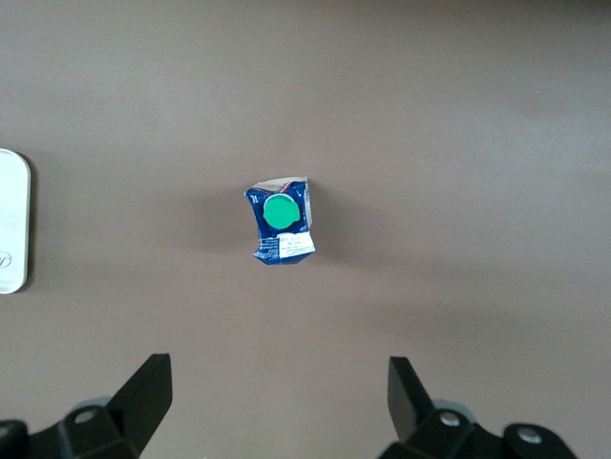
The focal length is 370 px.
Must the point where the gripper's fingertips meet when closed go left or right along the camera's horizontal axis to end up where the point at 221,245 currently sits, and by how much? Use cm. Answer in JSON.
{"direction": "left", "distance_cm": 12.1}

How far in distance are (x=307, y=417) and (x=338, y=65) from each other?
1.804 feet

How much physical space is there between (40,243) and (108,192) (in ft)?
0.45

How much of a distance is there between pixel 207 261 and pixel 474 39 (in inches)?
19.68

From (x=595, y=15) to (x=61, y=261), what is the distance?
85.1 cm

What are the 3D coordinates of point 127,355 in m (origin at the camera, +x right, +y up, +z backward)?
(-0.292, -0.201, -0.594)

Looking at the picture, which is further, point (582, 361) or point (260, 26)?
point (582, 361)

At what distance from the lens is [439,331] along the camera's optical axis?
0.58 m

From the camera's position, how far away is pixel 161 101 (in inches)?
20.76

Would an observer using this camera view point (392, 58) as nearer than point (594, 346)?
Yes

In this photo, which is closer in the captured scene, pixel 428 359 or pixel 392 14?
pixel 392 14

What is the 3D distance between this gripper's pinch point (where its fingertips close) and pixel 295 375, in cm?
46.6

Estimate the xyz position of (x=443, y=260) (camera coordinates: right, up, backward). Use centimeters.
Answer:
(20.7, -4.5, -56.3)

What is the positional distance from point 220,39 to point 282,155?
0.593 ft

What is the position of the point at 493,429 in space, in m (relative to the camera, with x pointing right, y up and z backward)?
(0.307, -0.330, -0.608)

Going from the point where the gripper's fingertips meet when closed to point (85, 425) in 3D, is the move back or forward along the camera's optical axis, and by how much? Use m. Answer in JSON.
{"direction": "back", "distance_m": 0.062}

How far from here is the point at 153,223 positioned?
55.7cm

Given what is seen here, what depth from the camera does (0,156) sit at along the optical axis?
0.53 metres

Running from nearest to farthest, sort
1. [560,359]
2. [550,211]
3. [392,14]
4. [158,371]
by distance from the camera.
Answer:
[158,371]
[392,14]
[550,211]
[560,359]

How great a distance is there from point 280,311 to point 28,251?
40.0cm

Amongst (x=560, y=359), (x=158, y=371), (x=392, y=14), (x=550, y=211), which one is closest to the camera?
(x=158, y=371)

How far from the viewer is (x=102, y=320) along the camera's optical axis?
58.4cm

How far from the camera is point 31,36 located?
1.686ft

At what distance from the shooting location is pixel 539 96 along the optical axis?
0.52m

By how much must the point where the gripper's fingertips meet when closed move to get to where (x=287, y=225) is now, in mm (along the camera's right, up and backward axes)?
(-8, 65, -191)

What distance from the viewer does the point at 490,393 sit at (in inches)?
23.56

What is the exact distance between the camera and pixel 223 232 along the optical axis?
22.00 inches
